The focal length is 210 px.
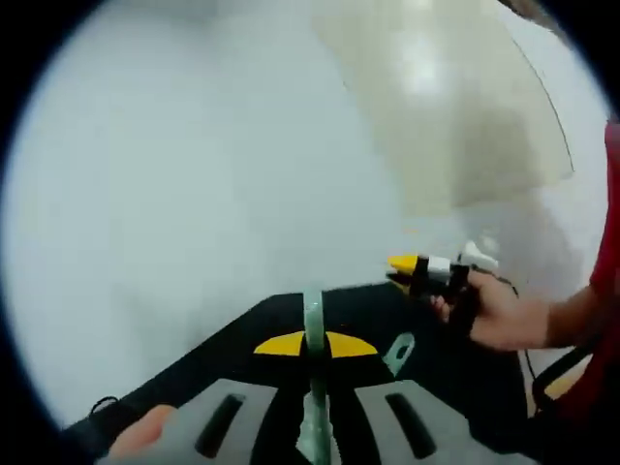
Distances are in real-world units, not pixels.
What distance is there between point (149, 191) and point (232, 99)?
1.498 ft

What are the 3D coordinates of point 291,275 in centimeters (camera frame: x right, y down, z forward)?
(-8.5, 12.6, 69.1)

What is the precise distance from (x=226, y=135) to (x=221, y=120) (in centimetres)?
7.8

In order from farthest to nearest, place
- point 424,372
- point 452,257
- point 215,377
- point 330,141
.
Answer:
point 330,141, point 452,257, point 215,377, point 424,372

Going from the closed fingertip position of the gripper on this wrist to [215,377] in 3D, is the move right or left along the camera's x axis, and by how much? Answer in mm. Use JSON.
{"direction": "left", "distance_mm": 203}

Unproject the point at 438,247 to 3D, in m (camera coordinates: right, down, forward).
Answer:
(0.306, 0.022, 0.448)

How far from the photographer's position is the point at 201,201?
58.9 centimetres

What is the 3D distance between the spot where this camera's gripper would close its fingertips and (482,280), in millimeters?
246

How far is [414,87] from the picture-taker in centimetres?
35.3

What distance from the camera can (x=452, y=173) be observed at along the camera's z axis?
38.3cm

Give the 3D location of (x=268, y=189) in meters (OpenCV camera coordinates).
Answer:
(-0.152, -0.159, 0.635)

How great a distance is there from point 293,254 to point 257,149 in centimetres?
36.8

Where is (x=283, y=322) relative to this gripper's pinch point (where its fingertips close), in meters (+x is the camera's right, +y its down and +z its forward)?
(-0.083, 0.167, 0.376)

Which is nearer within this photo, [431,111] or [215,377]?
[215,377]

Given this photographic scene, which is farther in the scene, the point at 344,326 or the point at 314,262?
the point at 314,262

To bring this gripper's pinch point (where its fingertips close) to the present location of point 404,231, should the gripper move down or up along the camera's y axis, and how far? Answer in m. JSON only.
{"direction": "up", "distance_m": 0.070}

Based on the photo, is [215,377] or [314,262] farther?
[314,262]

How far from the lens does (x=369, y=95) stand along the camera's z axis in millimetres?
412

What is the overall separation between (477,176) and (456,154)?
0.072m

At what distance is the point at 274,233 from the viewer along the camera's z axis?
26.53 inches

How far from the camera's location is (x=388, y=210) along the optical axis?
48.5 cm

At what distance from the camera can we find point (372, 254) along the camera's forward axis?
537 millimetres

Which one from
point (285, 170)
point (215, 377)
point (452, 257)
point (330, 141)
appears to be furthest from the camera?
point (285, 170)

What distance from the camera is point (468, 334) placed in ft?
0.667

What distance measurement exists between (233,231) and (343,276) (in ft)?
1.336

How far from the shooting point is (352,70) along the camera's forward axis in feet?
1.322

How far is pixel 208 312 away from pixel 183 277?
134 millimetres
